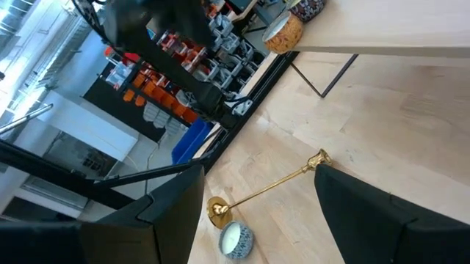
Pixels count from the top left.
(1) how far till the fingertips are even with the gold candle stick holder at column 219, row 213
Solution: Roughly 28.3 centimeters
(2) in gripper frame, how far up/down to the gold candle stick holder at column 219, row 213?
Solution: 25.2 centimeters down
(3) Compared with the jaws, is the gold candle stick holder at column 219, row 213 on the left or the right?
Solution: Left
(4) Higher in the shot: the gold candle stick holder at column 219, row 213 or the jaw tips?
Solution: The jaw tips
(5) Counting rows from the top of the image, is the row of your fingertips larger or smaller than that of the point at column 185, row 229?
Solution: Smaller
